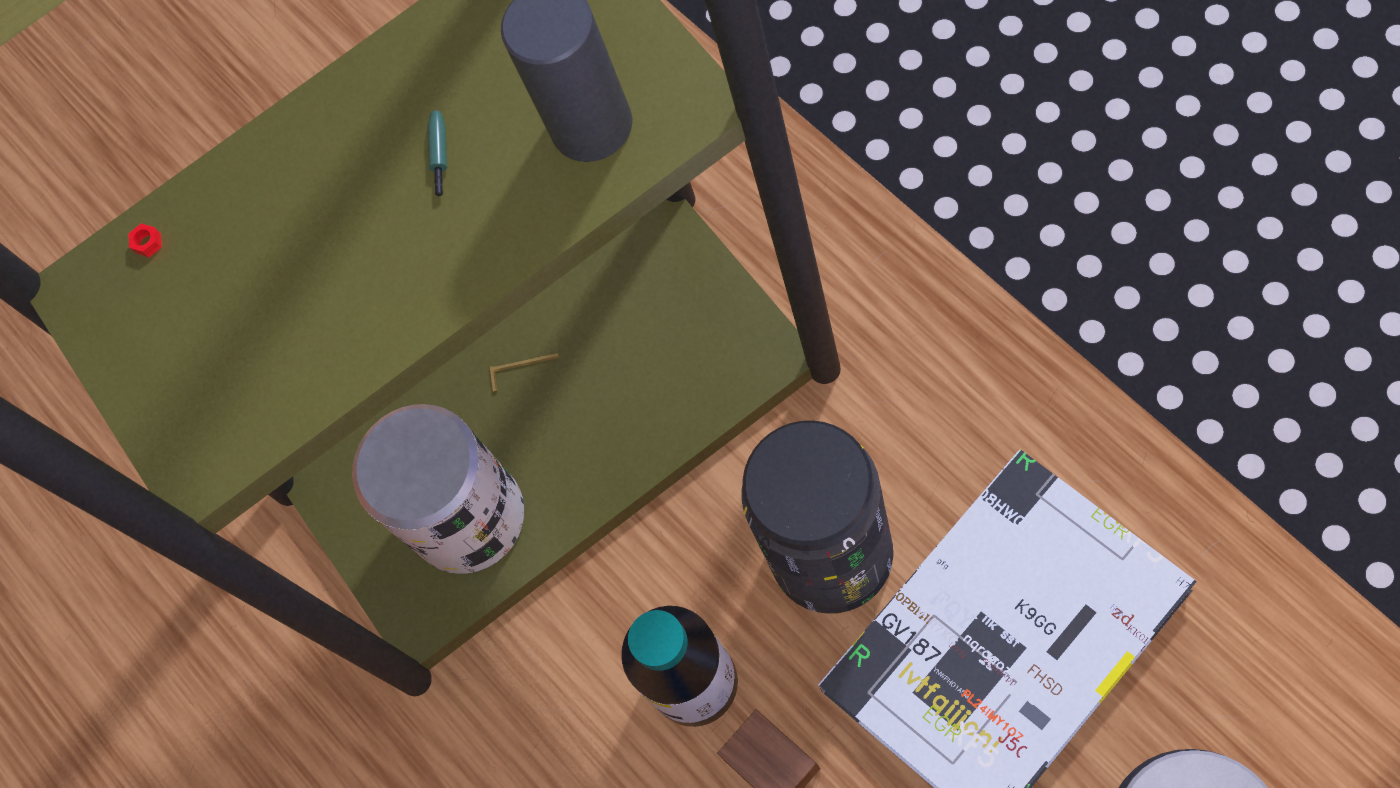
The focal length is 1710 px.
How far apart are point column 718, row 391 and the hex key at column 516, row 364 in real space, point to point?
Answer:
13.2 centimetres
ok so the jar at column 818, row 516 and the cylinder at column 568, row 76, which one is further away from the camera in this shot
Answer:
The jar
I need to know: is point column 149, row 296 nearer the camera than the hex key at column 516, row 364 is?
Answer:
Yes
Compare the depth of point column 909, row 664 and point column 1294, row 173; which is closer to the camera?
Answer:
Point column 909, row 664
Quick one: depth of point column 718, row 391?
Answer:
106.6 centimetres
Could you check which is nearer to the camera, point column 265, row 125 or the block at column 767, row 756?
Answer:
Point column 265, row 125
Distance of point column 905, row 628 from camera < 40 centimetres?
Answer:
No
Checking: how far is point column 921, row 688 from my camera right now?
Answer:
97.8 centimetres
